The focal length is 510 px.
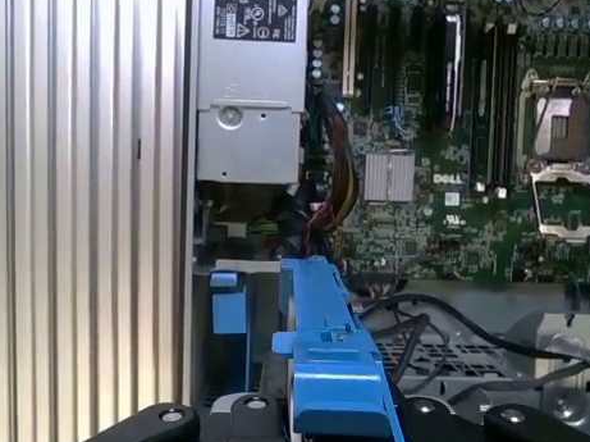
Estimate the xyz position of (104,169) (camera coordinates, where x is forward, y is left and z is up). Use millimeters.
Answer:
(486, 185, 50)

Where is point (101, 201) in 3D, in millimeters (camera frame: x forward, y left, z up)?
(488, 188, 19)

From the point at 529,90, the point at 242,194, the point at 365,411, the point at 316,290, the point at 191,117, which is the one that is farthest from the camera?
the point at 529,90

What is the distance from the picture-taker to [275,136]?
0.32 meters

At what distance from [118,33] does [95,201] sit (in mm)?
163

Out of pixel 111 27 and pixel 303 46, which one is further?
pixel 111 27

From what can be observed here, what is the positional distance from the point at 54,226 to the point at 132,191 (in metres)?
0.09

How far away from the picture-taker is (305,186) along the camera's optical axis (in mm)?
455

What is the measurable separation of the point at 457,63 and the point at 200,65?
205 mm

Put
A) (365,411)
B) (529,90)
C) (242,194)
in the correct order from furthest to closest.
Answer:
(529,90) → (242,194) → (365,411)

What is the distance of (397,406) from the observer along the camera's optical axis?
11.1 centimetres

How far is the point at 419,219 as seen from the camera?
474 mm

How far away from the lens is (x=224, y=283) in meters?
0.33

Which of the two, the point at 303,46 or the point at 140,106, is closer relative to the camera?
the point at 303,46

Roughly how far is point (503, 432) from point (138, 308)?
439 mm

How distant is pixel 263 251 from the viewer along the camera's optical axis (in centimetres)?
39.9

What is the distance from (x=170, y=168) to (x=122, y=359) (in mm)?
194

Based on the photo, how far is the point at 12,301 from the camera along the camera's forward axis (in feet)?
1.61

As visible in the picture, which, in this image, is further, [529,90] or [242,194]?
[529,90]

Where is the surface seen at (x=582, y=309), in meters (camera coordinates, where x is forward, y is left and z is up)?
(0.498, -0.280, -0.086)

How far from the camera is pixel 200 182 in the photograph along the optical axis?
0.33m

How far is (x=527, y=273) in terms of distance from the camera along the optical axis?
0.47 m

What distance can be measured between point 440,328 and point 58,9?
47.6 centimetres
